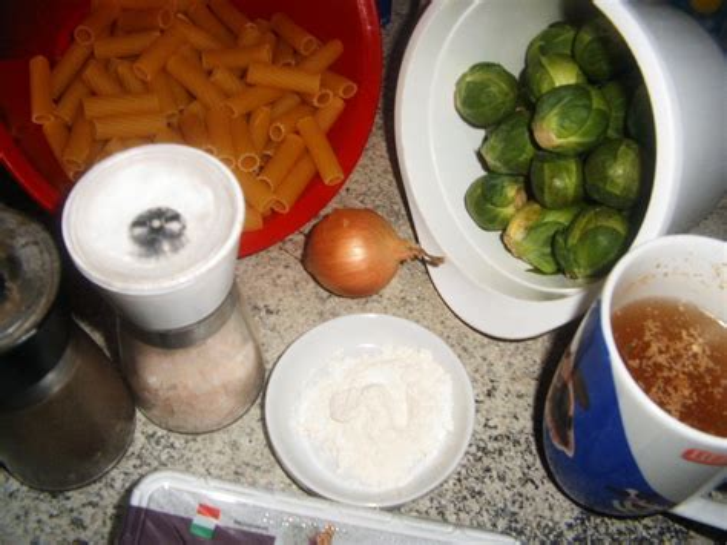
### please estimate depth for the yellow onion
Give it in inches. Just the number.
21.4

### i need the depth for the pepper grinder at <171, 280>
Give it in inches. Just the number.
16.3

### How far off is the surface at <689, 155> from whoever took this picture in inches? Just the number.
17.5

### Which lies at a shorter distance from the camera: the surface at <247, 69> or the pile of brussels sprouts?
pile of brussels sprouts

